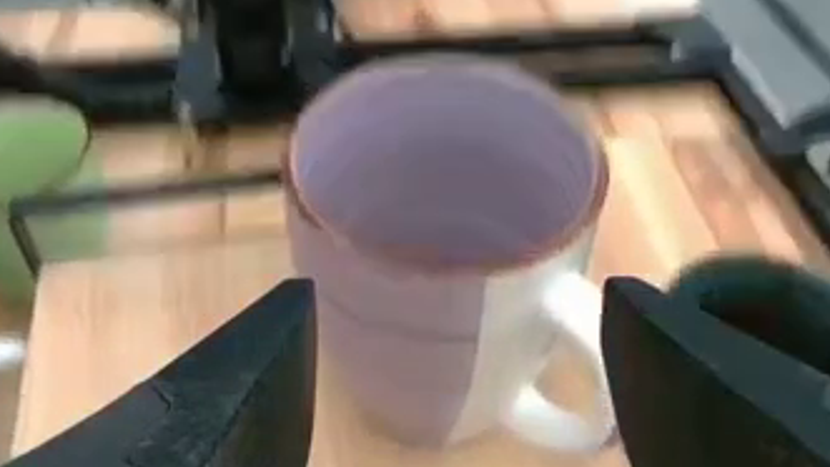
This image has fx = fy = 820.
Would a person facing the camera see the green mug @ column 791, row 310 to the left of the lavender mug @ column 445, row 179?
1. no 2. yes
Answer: 2
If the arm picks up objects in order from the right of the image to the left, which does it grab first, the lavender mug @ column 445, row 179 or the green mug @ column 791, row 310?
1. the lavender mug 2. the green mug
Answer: 2
